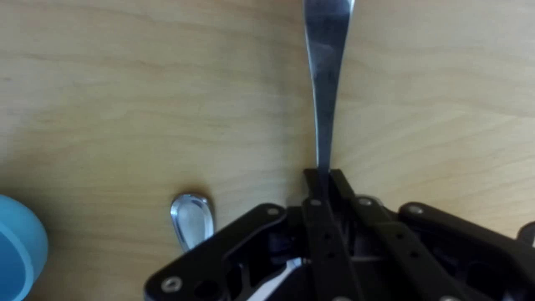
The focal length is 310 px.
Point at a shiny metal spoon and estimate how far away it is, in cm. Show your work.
Location: (192, 218)
Opposite edges: (173, 226), (211, 213)
Apparent span = √((211 − 173)² + (226 − 213)²) = 40 px
Physical span ≈ 2.6 cm
Distance from the camera = focal length × physical span ÷ apparent span = 310 × 2.6 ÷ 40 = 20.1 cm
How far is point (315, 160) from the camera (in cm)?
17.9
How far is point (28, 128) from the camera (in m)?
0.171
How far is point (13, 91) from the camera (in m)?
0.163
